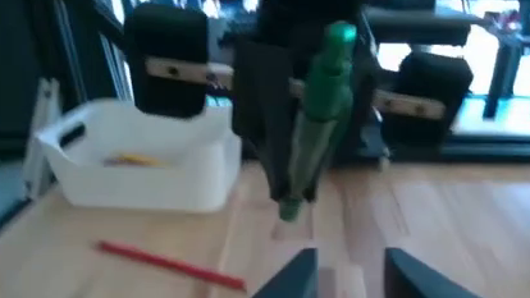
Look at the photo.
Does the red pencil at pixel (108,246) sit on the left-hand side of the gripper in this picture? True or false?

true

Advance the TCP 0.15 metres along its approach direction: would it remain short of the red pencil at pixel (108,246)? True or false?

true

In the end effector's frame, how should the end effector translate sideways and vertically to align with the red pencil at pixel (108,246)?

left by 0.208 metres, then down by 0.127 metres

